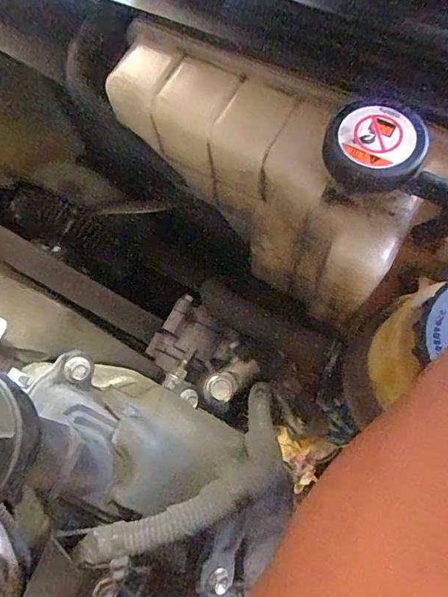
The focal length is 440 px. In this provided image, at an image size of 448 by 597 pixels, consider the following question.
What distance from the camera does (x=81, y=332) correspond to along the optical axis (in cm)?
30.7

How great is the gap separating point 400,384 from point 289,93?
0.18m

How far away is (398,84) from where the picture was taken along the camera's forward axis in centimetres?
28.4

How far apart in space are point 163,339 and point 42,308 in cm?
13.5

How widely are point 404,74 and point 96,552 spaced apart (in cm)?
33.0

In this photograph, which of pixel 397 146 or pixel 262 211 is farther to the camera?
pixel 262 211

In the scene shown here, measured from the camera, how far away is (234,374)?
0.35 meters

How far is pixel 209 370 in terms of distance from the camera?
390mm

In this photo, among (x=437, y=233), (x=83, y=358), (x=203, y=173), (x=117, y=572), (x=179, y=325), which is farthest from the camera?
(x=179, y=325)

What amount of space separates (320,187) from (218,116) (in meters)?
0.08

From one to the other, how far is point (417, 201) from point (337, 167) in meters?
0.06

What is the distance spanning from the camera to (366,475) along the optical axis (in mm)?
167

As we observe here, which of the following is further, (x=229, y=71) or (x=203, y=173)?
(x=203, y=173)

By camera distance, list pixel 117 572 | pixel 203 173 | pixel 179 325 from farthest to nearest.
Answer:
pixel 179 325
pixel 203 173
pixel 117 572

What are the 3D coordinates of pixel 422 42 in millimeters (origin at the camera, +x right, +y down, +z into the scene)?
(133, -171, 293)

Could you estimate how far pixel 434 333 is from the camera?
191mm

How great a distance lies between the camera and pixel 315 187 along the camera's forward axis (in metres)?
0.24

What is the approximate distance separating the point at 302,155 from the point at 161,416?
17.5cm

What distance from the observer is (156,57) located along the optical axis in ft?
0.91

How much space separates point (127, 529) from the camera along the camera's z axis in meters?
0.21

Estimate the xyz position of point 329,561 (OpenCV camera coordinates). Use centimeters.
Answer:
(3.9, 9.6, 16.0)

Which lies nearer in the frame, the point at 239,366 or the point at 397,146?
the point at 397,146

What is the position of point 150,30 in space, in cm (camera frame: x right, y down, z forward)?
(-4.7, -17.1, 28.1)
